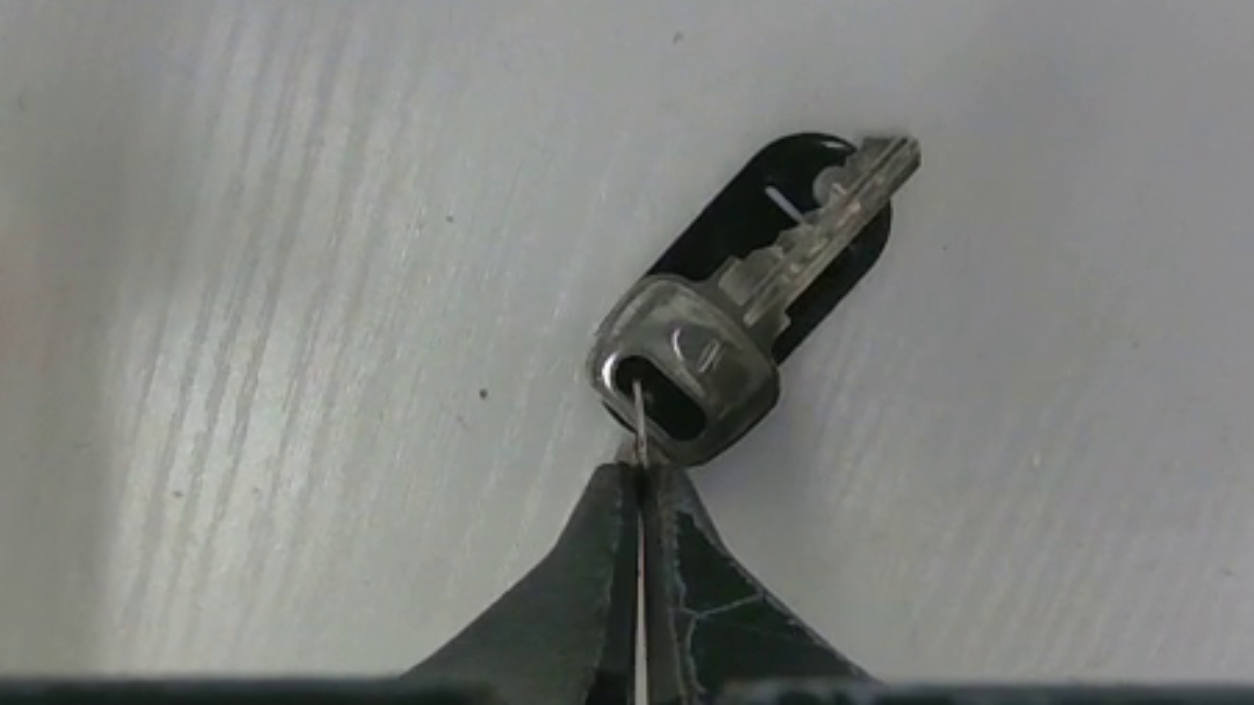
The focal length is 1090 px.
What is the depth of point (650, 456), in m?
0.147
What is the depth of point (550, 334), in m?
0.149
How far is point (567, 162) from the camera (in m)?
0.145
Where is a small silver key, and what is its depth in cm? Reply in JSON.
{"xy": [686, 345], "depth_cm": 14.3}
